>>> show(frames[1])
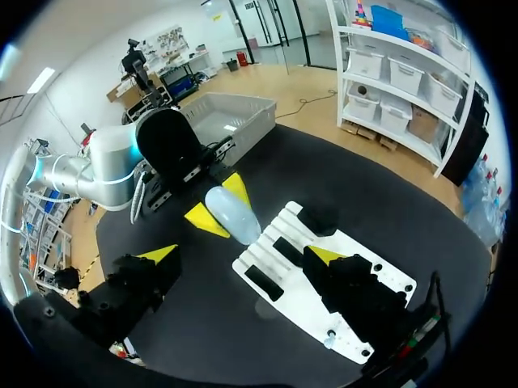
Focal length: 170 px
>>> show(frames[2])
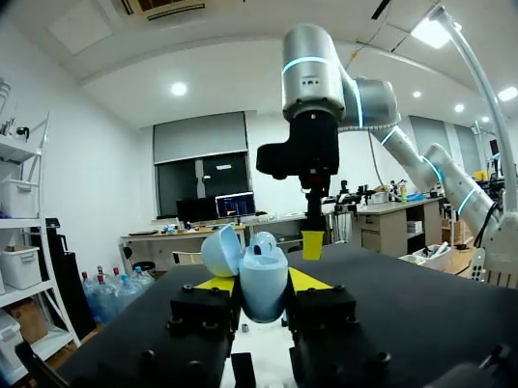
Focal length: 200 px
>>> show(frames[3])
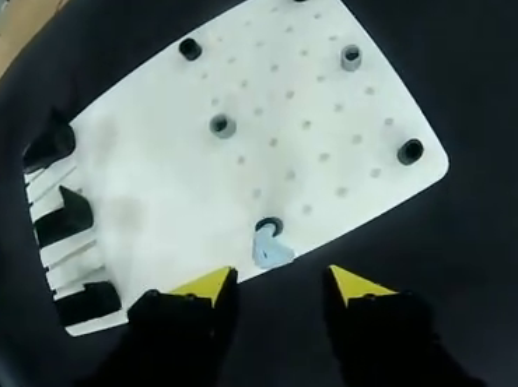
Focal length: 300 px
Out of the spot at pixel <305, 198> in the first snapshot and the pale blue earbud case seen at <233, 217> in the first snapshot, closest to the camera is the pale blue earbud case seen at <233, 217> in the first snapshot.
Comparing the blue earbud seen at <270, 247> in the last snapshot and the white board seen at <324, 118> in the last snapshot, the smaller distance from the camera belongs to the blue earbud.
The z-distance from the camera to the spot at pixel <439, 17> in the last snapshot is 5 in.
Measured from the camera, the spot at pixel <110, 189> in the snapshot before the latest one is 85 in away.
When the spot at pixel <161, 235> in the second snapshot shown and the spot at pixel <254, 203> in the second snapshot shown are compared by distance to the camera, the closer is the spot at pixel <161, 235> in the second snapshot shown.
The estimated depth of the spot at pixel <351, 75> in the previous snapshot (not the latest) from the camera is 87 in.
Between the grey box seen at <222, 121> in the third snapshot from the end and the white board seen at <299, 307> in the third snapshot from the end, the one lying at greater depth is the grey box.
